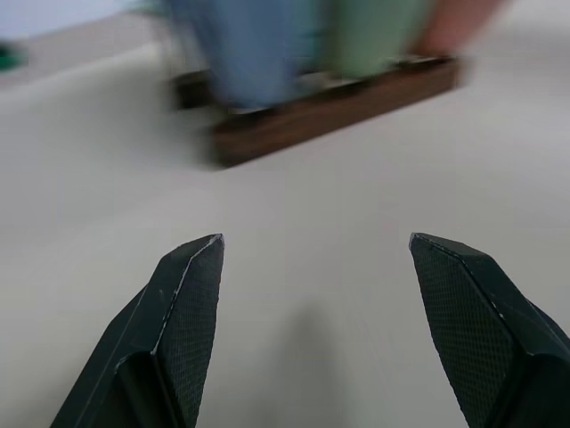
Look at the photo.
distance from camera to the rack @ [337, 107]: 9.8in
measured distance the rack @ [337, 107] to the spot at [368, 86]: 1.2in
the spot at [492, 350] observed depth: 2.6in
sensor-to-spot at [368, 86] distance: 10.1in
